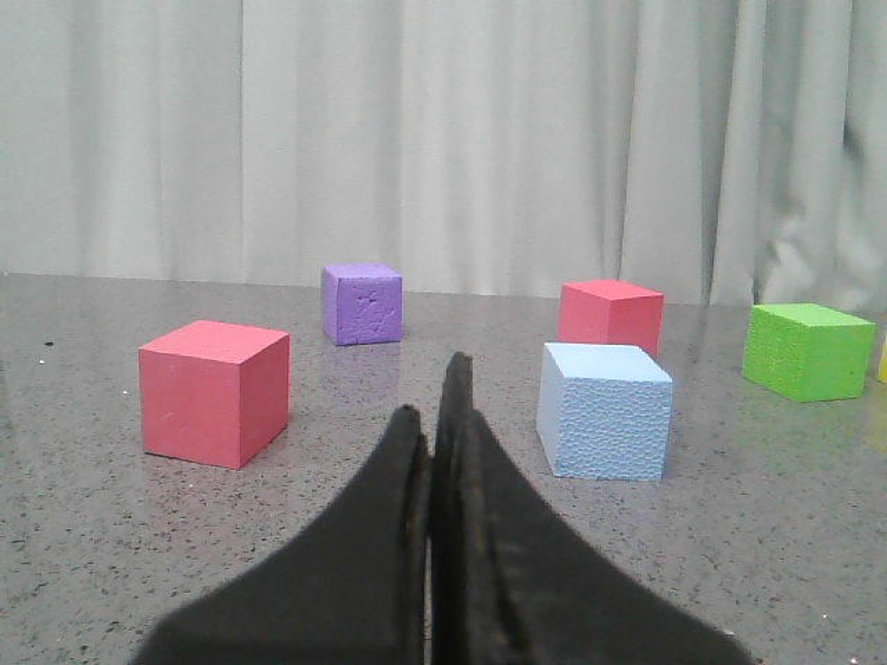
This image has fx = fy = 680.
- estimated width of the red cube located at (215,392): 3.2 inches
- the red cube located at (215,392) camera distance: 14.2 inches
